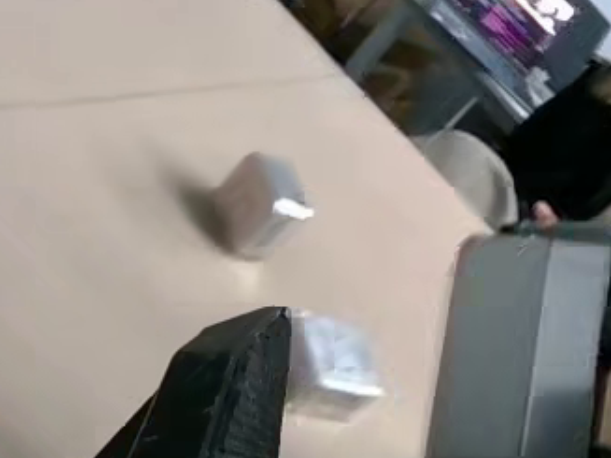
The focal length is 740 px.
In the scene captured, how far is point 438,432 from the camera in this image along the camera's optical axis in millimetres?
101

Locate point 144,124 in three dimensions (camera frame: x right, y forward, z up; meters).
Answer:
(-0.083, 0.403, 0.054)

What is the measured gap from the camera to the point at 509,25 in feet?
5.332

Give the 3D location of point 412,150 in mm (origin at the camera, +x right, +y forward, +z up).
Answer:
(107, 741, 78)

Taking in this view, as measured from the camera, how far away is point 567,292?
3.93 inches

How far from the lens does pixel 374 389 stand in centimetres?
32.7

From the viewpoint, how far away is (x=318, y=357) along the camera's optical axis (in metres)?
0.315

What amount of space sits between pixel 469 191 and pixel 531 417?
27.23 inches

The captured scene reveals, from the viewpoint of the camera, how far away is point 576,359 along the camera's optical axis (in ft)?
0.318

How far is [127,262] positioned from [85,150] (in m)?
0.067

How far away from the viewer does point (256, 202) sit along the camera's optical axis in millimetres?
362

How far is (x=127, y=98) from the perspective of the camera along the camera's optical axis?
0.411 meters

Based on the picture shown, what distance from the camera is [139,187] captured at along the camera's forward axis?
362 millimetres

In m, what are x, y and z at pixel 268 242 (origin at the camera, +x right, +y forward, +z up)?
(-0.018, 0.371, -0.007)

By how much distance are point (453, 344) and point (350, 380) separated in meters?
0.221
